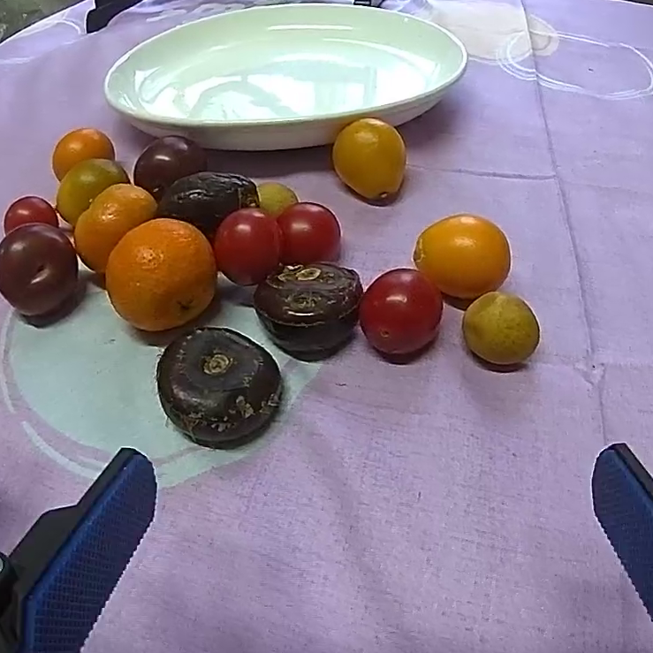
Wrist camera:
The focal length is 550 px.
Quick check: width of the yellow-green fruit at (498, 323), in cm?
2.8cm.
Is it the dark brown fruit at (219, 383) or the white oval plate that's farther from the camera?
The white oval plate.
